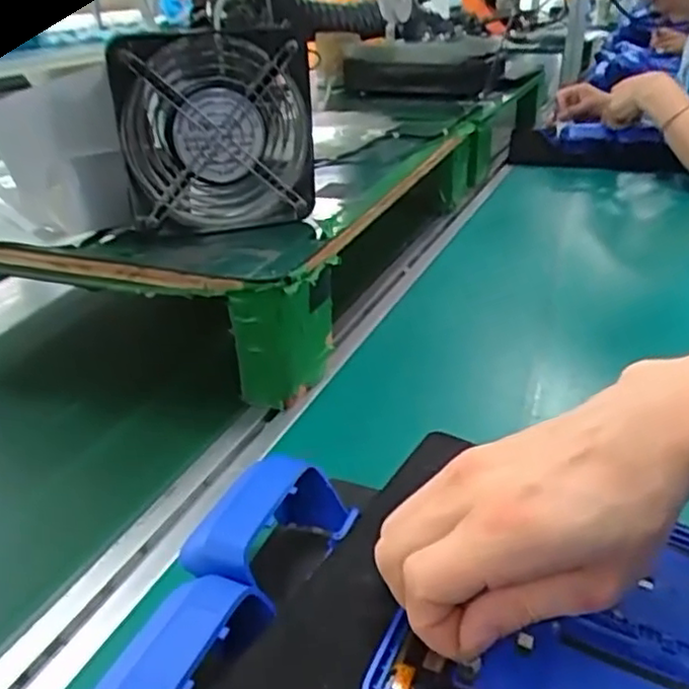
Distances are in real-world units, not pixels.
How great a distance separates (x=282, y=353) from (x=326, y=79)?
895 mm

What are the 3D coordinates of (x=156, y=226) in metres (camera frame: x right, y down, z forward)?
(-0.150, -0.094, 0.548)

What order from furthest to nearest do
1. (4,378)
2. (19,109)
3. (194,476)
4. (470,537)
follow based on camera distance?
1. (4,378)
2. (19,109)
3. (194,476)
4. (470,537)

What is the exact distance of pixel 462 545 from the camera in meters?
0.247

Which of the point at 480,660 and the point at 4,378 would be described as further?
the point at 4,378

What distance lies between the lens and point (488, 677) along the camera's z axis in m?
0.265

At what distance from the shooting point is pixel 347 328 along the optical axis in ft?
2.163

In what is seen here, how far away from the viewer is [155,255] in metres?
0.505

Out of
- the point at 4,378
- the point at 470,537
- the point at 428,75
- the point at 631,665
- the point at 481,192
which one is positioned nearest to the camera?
the point at 470,537

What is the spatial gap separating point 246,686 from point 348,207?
442 mm

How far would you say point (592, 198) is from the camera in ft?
3.371

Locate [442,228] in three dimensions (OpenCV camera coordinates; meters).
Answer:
(0.129, -0.153, 0.911)

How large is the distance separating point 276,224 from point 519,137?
3.255 ft

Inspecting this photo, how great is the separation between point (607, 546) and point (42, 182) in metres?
0.473

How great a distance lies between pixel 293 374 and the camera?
0.524m

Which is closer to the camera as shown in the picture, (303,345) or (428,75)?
(303,345)

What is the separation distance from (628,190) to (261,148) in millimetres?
725

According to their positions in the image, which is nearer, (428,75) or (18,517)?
(18,517)

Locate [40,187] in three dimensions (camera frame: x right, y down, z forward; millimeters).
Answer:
(-234, -121, 530)

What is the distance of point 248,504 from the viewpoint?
338mm

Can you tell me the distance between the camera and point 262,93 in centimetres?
52.4

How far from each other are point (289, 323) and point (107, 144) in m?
0.203

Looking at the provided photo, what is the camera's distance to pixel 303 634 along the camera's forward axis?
0.280m
